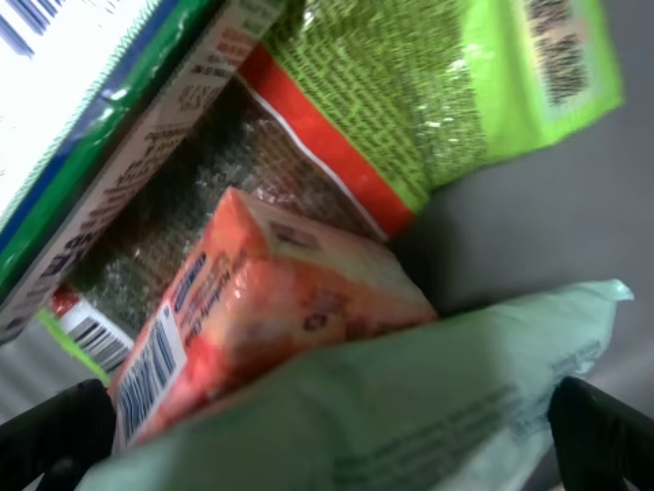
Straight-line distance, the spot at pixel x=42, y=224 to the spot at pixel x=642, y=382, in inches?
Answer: About 6.3 in.
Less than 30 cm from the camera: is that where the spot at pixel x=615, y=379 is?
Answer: Yes.
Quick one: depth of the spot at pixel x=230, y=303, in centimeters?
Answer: About 7.2 cm.
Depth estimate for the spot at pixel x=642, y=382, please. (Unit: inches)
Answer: About 5.2 in.
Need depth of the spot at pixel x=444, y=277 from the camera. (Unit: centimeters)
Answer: About 12.8 cm.
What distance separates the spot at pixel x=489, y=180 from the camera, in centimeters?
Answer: About 11.9 cm.
